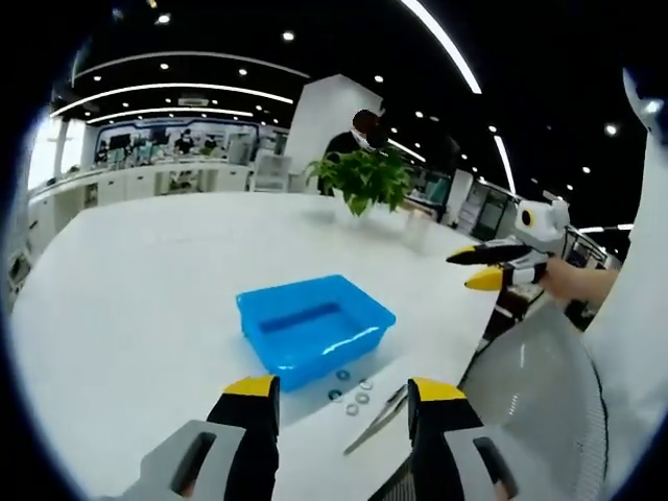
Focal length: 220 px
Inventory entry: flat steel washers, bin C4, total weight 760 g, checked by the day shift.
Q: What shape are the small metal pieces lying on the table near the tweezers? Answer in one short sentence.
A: They are small rings with a hole in the middle.
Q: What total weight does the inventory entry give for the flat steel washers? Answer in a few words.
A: 760 g
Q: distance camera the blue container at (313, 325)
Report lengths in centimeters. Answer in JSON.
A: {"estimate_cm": 30.0}
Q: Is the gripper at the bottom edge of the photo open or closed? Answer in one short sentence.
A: The gripper is open, with its two fingers apart.
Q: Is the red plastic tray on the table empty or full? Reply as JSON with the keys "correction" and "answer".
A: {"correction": "The plastic tray is blue, not red.", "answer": "It looks empty."}
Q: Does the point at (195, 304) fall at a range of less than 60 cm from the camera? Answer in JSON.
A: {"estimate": true}
